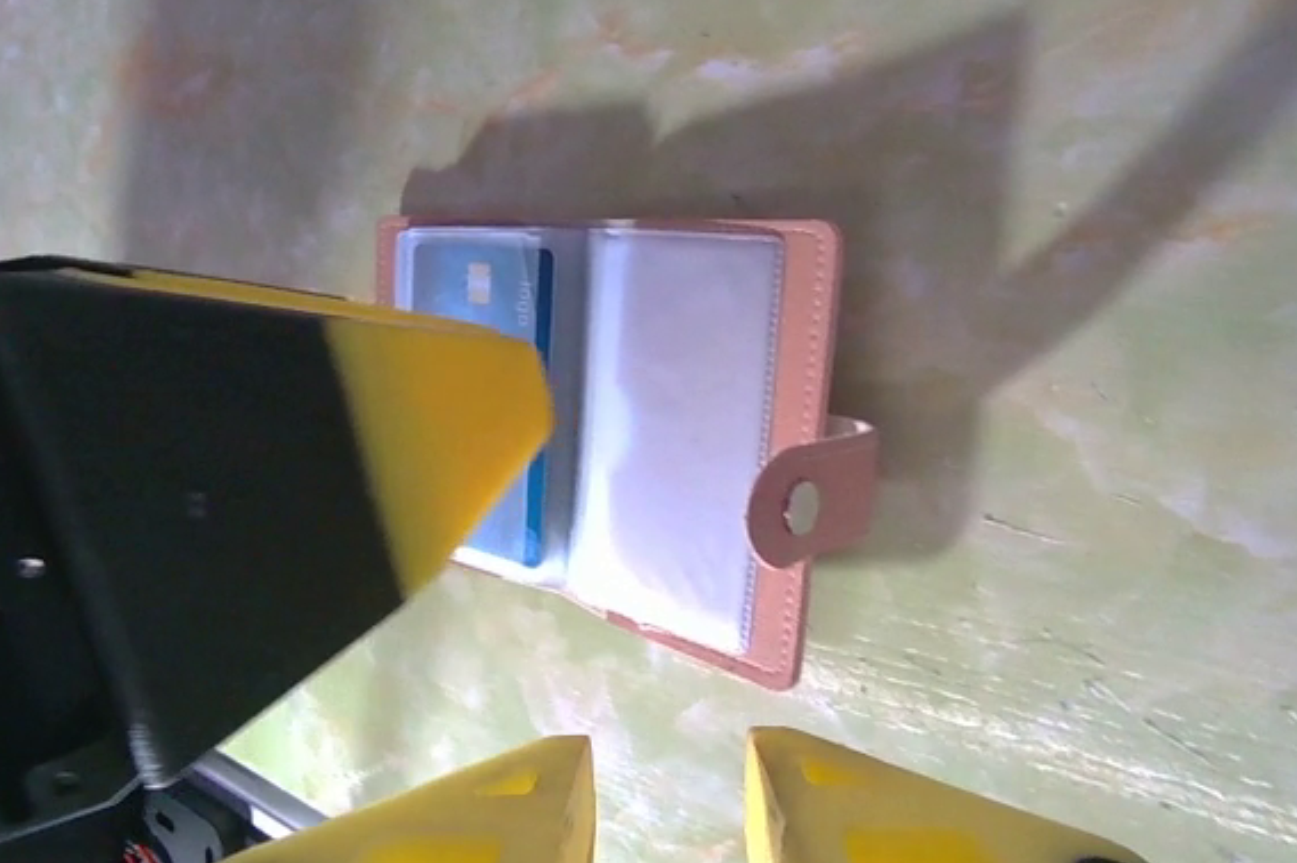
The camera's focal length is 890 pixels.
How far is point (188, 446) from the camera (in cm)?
9.6
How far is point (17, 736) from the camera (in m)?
0.100
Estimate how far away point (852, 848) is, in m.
0.069
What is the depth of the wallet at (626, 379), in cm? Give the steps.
Actual size ~ 10.2 cm
Edges: (625, 625), (627, 219)
Size in the image = sqrt((627 - 625)**2 + (625 - 219)**2) = 406 px
Distance = focal length * actual size / size in the image = 890 * 10.2 / 406 = 22.4 cm
